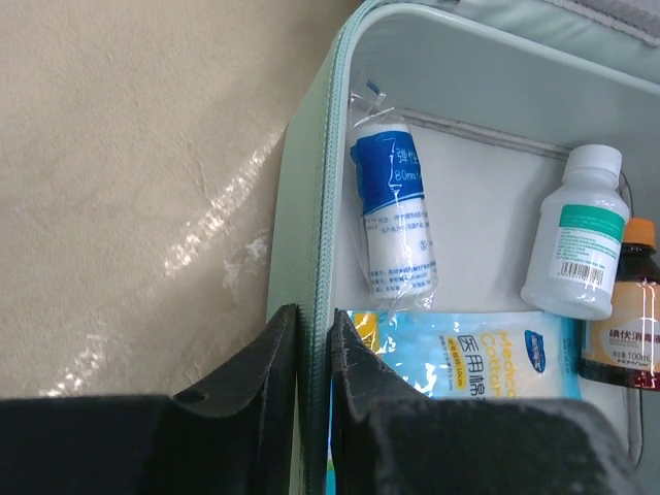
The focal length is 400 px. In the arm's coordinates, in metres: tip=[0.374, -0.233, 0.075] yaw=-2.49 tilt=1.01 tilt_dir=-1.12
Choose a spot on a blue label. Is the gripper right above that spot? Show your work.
Blue label: at (386, 159)
Where the gripper would land: (284, 314)
Error right in the picture ≈ 0.040 m
Error up in the picture ≈ 0.072 m
Picture right, in the arm's axes = (cos(yaw), sin(yaw)) = (cos(-2.49), sin(-2.49)) = (-0.795, -0.606)
Picture up, in the arm's axes = (-sin(yaw), cos(yaw)) = (0.606, -0.795)
Move = error right × picture right + error up × picture up = 0.040 × (-0.795, -0.606) + 0.072 × (0.606, -0.795) = (0.012, -0.081) m
Goal = tip + move = (0.374, -0.233) + (0.012, -0.081) = (0.386, -0.314) m
Distance to move = √(0.012² + (-0.081)²) = 0.082 m
Lined up (within 0.02 m)? 0.082 ≥ 0.02, so no
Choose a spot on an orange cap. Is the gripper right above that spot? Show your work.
Orange cap: at (640, 229)
Where the gripper would land: (284, 314)
Error right in the picture ≈ 0.206 m
Error up in the picture ≈ 0.049 m
Picture right, in the arm's axes = (cos(yaw), sin(yaw)) = (cos(-2.49), sin(-2.49)) = (-0.795, -0.606)
Picture up, in the arm's axes = (-sin(yaw), cos(yaw)) = (0.606, -0.795)
Move = error right × picture right + error up × picture up = 0.206 × (-0.795, -0.606) + 0.049 × (0.606, -0.795) = (-0.134, -0.164) m
Goal = tip + move = (0.374, -0.233) + (-0.134, -0.164) = (0.240, -0.397) m
Distance to move = √((-0.134)² + (-0.164)²) = 0.212 m
Lined up (within 0.02 m)? 0.212 ≥ 0.02, so no
